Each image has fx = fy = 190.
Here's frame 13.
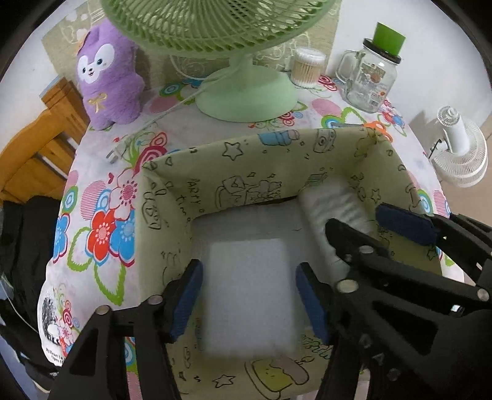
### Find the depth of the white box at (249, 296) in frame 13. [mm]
approx. 123 millimetres

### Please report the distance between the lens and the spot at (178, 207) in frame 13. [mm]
approx. 145 millimetres

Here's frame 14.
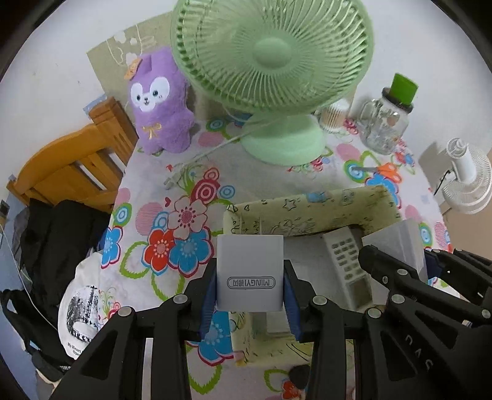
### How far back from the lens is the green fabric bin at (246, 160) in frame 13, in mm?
approx. 122 millimetres

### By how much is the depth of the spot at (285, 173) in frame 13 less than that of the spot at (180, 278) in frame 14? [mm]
104 millimetres

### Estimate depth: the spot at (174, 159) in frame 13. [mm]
approx. 110 millimetres

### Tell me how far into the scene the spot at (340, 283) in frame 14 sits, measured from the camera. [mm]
approx. 204 millimetres

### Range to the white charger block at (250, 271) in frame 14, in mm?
approx. 101 millimetres

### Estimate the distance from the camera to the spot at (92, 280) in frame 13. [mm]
approx. 169 millimetres

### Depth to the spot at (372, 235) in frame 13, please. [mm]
approx. 151 millimetres

